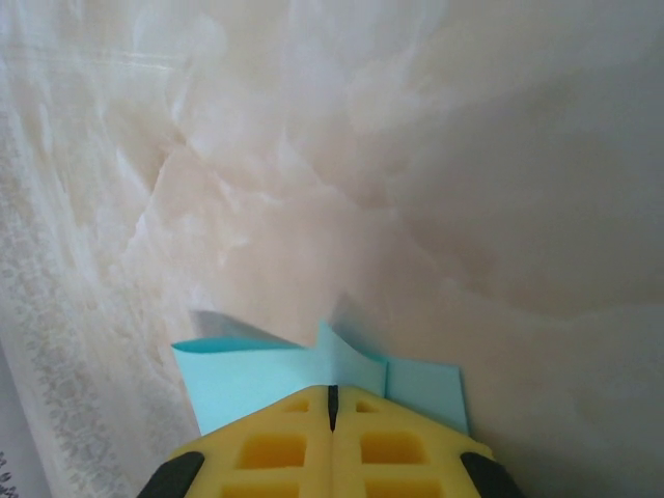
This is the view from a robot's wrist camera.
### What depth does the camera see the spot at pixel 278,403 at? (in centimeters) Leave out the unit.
8.1

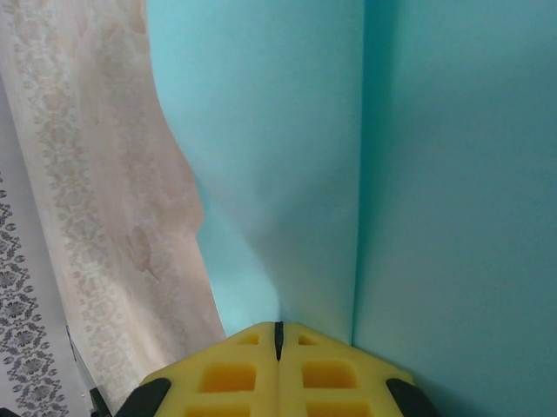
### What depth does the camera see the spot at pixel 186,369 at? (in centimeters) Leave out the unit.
6.7

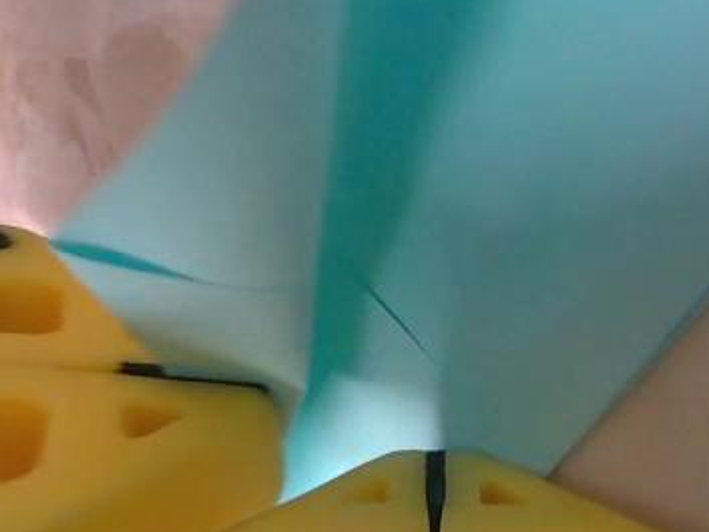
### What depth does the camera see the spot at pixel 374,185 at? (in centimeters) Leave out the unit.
9.3

